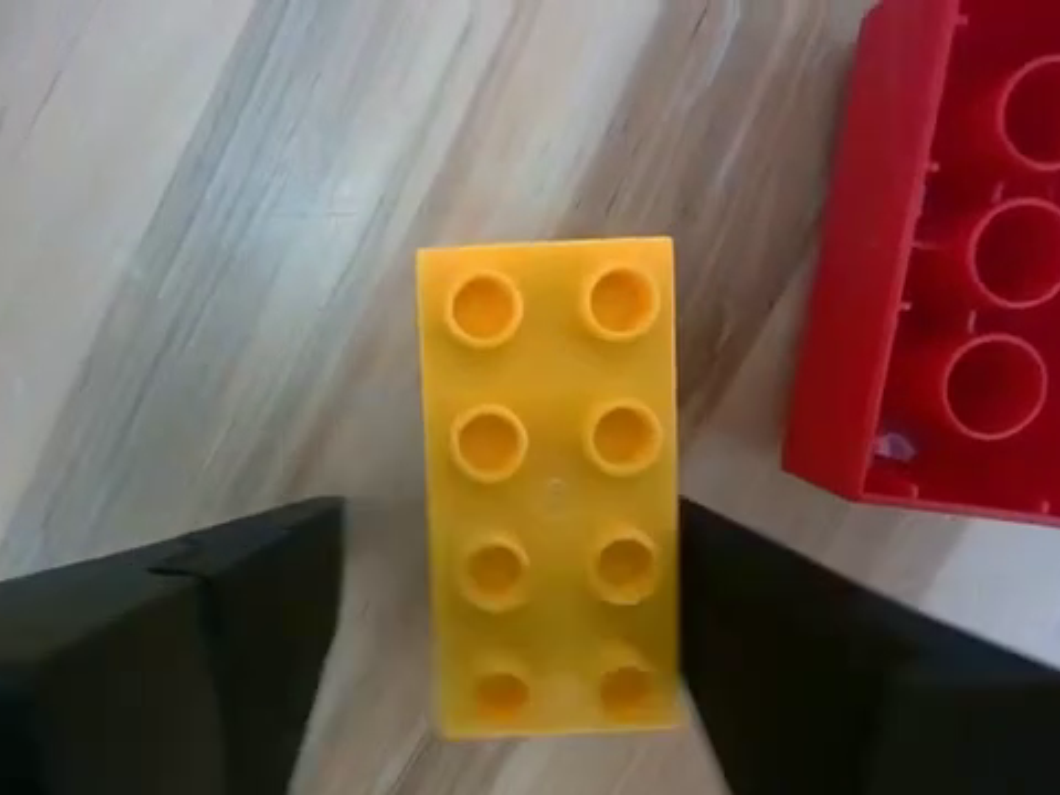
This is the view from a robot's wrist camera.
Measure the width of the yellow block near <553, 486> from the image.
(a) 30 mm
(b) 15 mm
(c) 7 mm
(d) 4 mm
a
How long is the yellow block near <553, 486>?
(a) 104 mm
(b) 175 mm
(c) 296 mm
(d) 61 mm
d
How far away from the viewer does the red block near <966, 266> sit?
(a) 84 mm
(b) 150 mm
a
